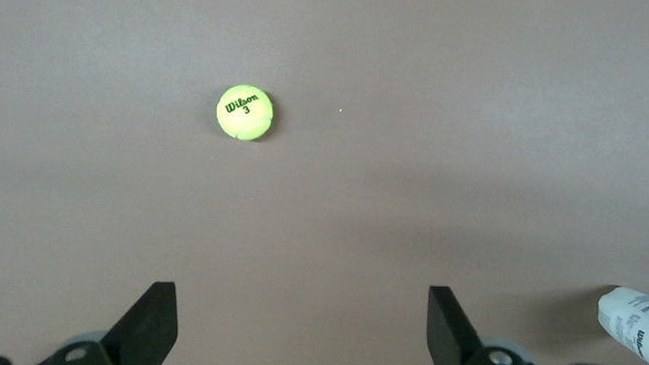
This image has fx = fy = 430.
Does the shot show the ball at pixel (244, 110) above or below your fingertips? Above.
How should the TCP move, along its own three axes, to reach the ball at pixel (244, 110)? Left 9.2 cm, up 7.6 cm and forward 35.3 cm.
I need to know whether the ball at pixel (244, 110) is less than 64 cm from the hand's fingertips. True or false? True.
